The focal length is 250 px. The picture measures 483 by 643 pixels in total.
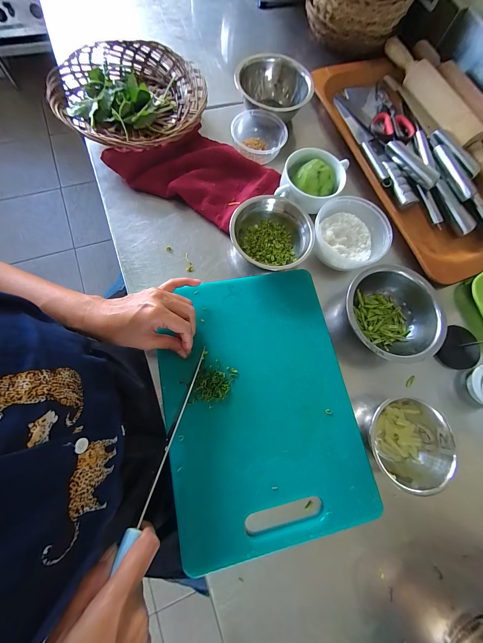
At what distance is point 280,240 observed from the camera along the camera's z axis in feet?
1.332

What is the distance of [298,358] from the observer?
13.84 inches

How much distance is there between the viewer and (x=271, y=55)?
1.507ft

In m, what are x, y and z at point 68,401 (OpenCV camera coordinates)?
(-0.144, 0.066, 0.204)

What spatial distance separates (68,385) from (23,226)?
5.304 ft

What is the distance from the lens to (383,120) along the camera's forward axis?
491mm

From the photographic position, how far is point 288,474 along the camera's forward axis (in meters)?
0.310

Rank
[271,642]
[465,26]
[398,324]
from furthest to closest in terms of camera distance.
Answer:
[465,26] > [398,324] > [271,642]

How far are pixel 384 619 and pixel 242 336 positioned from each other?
42.6 centimetres

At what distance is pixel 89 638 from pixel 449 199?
691 millimetres

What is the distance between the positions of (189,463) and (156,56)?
0.698m

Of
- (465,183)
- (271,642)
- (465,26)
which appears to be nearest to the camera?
(271,642)

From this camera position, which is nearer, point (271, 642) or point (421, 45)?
point (271, 642)

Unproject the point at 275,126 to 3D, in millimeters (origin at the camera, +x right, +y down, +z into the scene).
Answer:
(63, -361, 457)

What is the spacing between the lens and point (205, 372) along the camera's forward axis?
0.333 metres

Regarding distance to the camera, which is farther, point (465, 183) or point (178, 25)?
point (178, 25)

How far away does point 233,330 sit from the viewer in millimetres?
360

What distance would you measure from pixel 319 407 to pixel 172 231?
351 mm

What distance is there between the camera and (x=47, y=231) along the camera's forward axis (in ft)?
4.283

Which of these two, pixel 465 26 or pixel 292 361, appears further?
pixel 465 26

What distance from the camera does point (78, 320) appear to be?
286 millimetres

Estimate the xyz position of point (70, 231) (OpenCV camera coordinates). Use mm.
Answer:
(-898, -470, 1293)

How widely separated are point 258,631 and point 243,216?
54.1 cm
